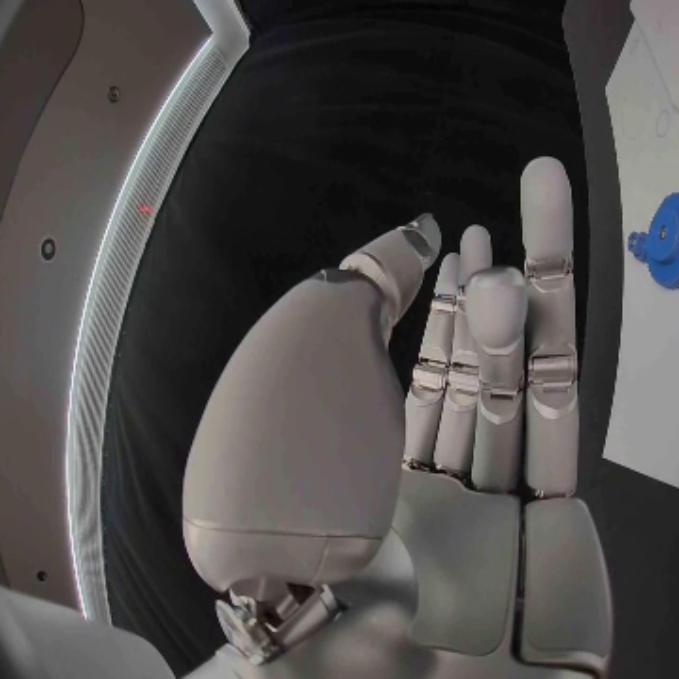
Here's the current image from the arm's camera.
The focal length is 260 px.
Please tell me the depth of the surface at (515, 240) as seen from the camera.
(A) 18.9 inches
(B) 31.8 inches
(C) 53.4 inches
A

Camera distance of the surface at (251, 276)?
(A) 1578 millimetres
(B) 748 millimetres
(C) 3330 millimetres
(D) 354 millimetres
B

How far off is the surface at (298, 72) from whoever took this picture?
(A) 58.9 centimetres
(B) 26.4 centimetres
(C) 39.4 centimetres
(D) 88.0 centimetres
D

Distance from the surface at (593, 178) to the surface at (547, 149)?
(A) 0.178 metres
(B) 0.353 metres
B

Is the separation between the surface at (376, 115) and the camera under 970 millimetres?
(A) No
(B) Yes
B

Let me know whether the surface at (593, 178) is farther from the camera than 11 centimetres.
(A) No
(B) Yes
B

